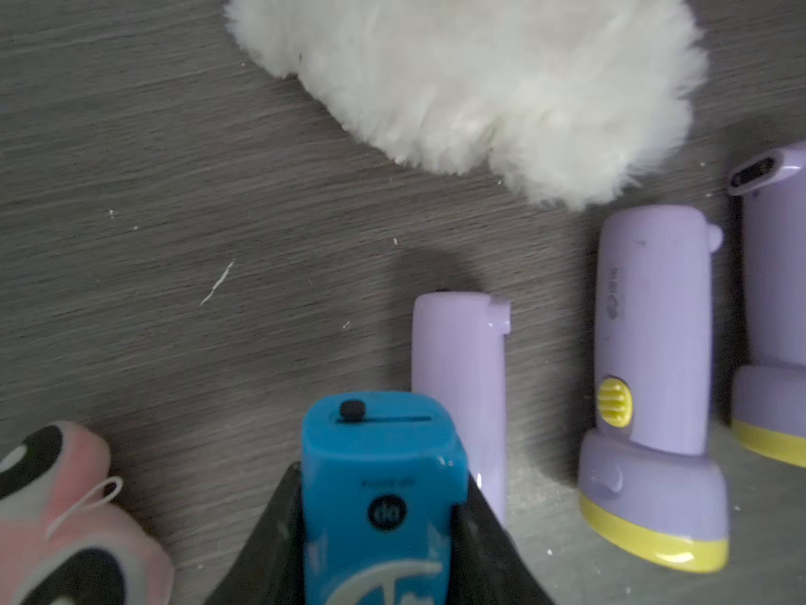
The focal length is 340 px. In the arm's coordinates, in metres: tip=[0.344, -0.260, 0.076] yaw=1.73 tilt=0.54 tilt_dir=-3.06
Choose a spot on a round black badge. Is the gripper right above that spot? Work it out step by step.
Round black badge: pixel (386, 511)
Going straight down, the gripper lands at: (370, 481)
Offset right in the image: about 0.002 m
Offset up in the image: about 0.007 m (measured parallel to the ground, though from here the point appears below the landing spot)
Image right, in the arm's axes = (cos(yaw), sin(yaw)) = (cos(1.73), sin(1.73)) = (-0.159, 0.987)
Image up, in the arm's axes = (-sin(yaw), cos(yaw)) = (-0.987, -0.159)
Move = offset right * image right + offset up * image up = 0.002 * (-0.159, 0.987) + 0.007 * (-0.987, -0.159) = (-0.007, 0.001) m
New position = tip + move = (0.344, -0.260) + (-0.007, 0.001) = (0.337, -0.259) m
Distance to move = sqrt((-0.007)^2 + 0.001^2) = 0.007 m
Lined up (within 0.02 m)? 0.007 < 0.02, so yes
